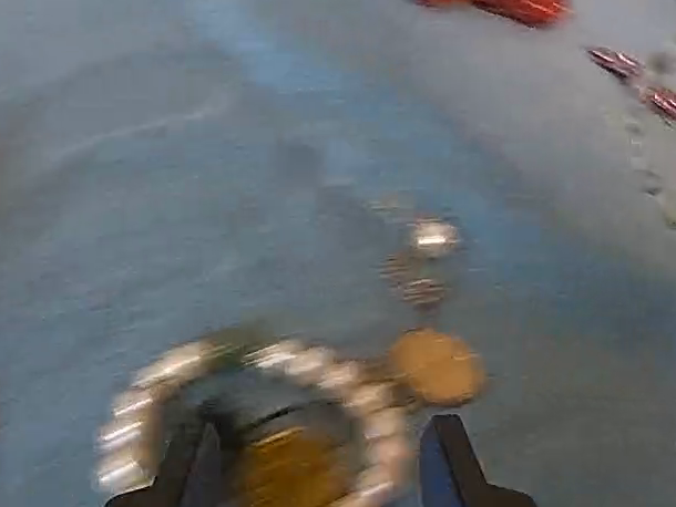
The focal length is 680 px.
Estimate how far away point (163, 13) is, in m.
0.277
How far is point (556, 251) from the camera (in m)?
0.229
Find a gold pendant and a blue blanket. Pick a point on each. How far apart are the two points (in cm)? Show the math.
Gold pendant: at (434, 366), depth ≈ 18.9 cm
Blue blanket: at (163, 76), depth ≈ 24.9 cm
Gap across the image ≈ 13.6 cm
Depth gap = 24.9 - 18.9 = 6.0 cm
Straight-line distance = √(gap across the image² + depth gap²) = √(13.6² + 6.0²) = 14.9 cm
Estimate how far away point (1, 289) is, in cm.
17.7
